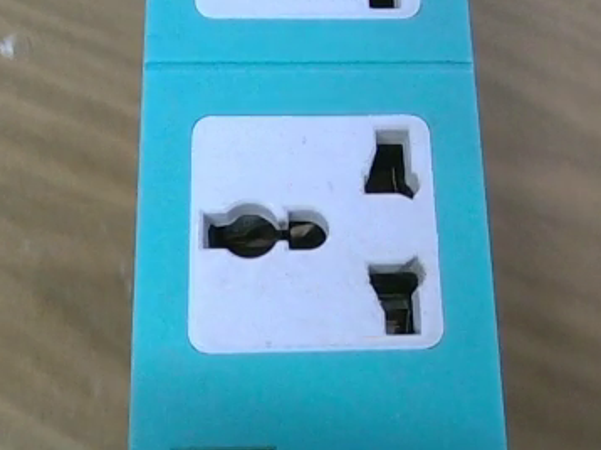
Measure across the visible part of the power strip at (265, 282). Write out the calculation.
True size ≈ 4.8 cm
Opposite edges: (136, 282), (492, 282)
Apparent size = 492 - 136 = 356 px
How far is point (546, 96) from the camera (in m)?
0.13
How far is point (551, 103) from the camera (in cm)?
13.1
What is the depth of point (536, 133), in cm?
13.0
